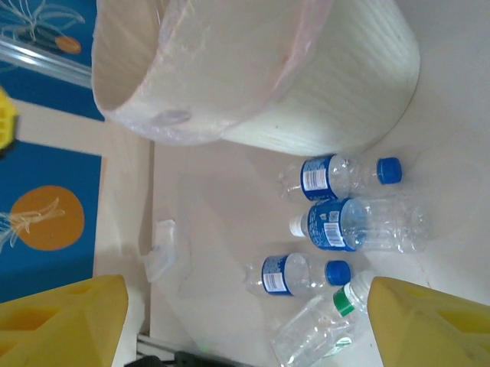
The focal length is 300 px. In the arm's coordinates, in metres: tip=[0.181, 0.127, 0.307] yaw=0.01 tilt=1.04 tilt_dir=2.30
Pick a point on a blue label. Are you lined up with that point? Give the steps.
Blue label: pixel (272, 267)
Going straight down, the gripper lands at: (477, 268)
Offset right in the image ≈ -0.216 m
Offset up in the image ≈ -0.005 m
Image right, in the arm's axes = (cos(yaw), sin(yaw)) = (cos(0.01), sin(0.01)) = (1.000, 0.010)
Image up, in the arm's axes = (-sin(yaw), cos(yaw)) = (-0.010, 1.000)
Move = offset right × image right + offset up × image up = -0.216 × (1.000, 0.010) + (-0.005) × (-0.010, 1.000) = (-0.216, -0.007) m
Goal = tip + move = (0.181, 0.127) + (-0.216, -0.007) = (-0.035, 0.120) m
Distance to move = √((-0.216)² + (-0.007)²) = 0.216 m
Lined up (within 0.02 m)? 0.216 ≥ 0.02, so no
